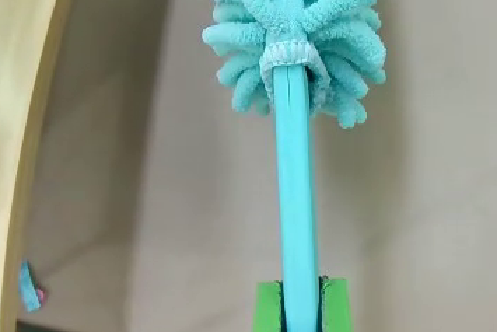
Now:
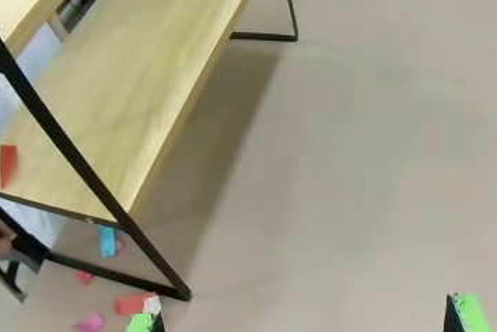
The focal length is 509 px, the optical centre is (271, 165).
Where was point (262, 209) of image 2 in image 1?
[196, 215]
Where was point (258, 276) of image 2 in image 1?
[211, 314]
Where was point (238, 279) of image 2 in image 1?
[188, 322]
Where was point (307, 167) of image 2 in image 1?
[242, 139]
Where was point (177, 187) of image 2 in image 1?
[86, 199]
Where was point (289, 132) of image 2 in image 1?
[208, 88]
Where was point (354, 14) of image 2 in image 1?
out of view
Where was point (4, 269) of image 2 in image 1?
out of view
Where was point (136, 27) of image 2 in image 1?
out of view
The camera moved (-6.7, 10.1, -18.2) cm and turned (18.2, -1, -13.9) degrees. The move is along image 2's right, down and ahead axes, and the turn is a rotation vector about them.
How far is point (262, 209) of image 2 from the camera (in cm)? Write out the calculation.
In image 1: (196, 215)
Lens distortion: small
With the camera's turn undone = (196, 215) rotated by (-18.2, 1, 13.9) degrees = (168, 367)
Disparity in y = 367 - 209 = 158 px
Pixels from centre = 367 - 165 = 202 px
Depth = (focal length × move down - pixels from centre × move ahead) / disparity = (509 × 10.1 - 202 × (-18.2)) / 158 = (5140.9 - (-3676.4)) / 158 = 8817.3 / 158 = 55.8 cm
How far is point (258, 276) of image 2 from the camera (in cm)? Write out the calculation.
In image 1: (211, 314)
Lens distortion: small
With the camera's turn undone = (211, 314) rotated by (-18.2, 1, 13.9) degrees = (150, 490)
Disparity in y = 490 - 276 = 214 px
Pixels from centre = 490 - 165 = 325 px
Depth = (focal length × move down - pixels from centre × move ahead) / disparity = (509 × 10.1 - 325 × (-18.2)) / 214 = (5140.9 - (-5915)) / 214 = 11055.9 / 214 = 51.7 cm
